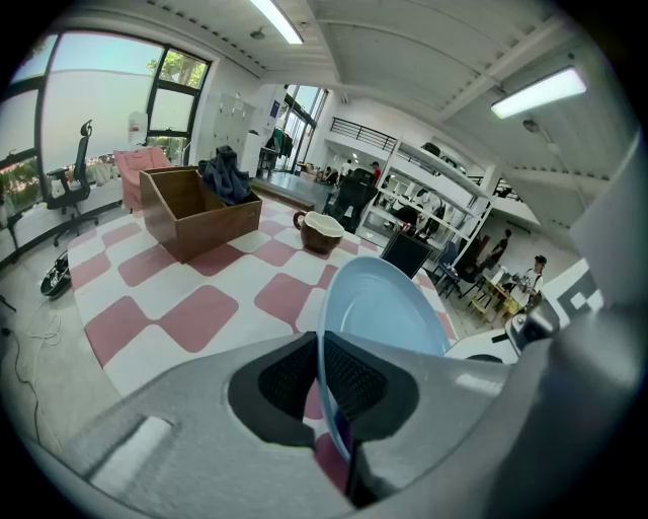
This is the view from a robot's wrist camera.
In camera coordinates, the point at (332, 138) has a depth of 512 cm.
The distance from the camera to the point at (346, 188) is 185 cm.
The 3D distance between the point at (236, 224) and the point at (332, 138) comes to 674 cm.
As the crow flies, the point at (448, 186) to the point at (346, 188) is 188 cm.
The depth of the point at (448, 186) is 201 cm.
